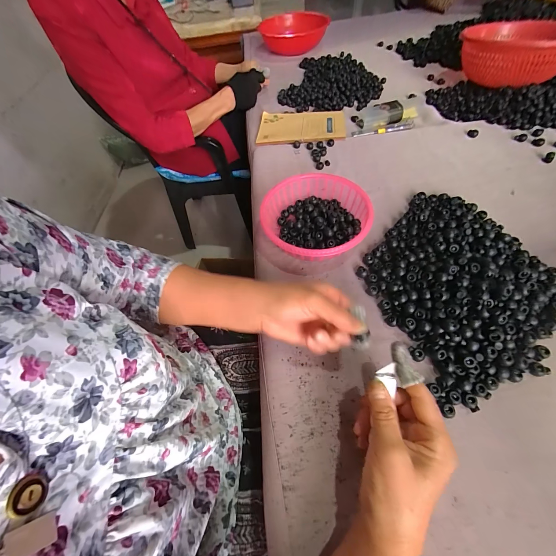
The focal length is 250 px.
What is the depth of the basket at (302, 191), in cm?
41.4
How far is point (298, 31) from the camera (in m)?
0.87
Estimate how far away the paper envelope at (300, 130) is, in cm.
62.2
